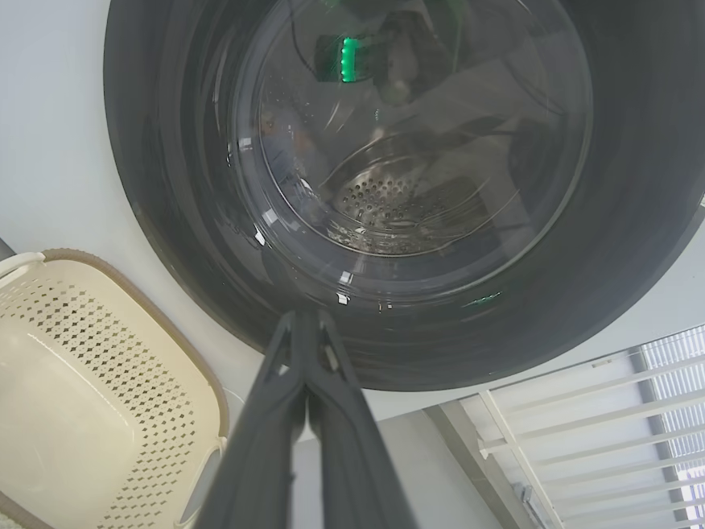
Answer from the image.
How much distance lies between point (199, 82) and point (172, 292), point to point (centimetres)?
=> 23.7 centimetres.
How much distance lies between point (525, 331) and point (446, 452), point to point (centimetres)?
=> 149.0 centimetres.
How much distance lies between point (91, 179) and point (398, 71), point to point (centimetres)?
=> 31.3 centimetres.
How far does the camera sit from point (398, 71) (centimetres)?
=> 31.9 centimetres.
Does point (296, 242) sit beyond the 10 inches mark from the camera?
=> Yes.
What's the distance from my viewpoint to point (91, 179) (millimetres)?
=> 375 millimetres.
